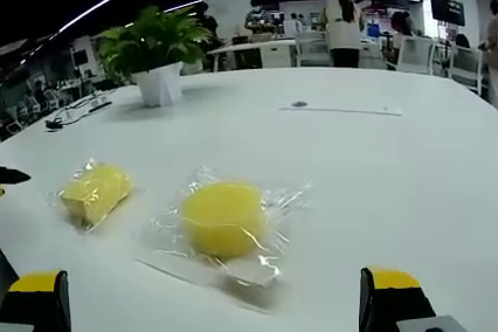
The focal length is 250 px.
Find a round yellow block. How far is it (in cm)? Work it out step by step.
Position in the image: (221, 215)
Opposite edges: (182, 220), (263, 220)
Apparent size = 263 - 182 = 81 px
True size ~ 7.6 cm
Depth = focal length * true size / apparent size = 250 * 7.6 / 81 = 23.5 cm
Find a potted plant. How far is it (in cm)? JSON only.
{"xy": [146, 52], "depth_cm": 67.4}
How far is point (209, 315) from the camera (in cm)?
17.1
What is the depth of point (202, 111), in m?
0.64
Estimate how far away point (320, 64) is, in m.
2.79
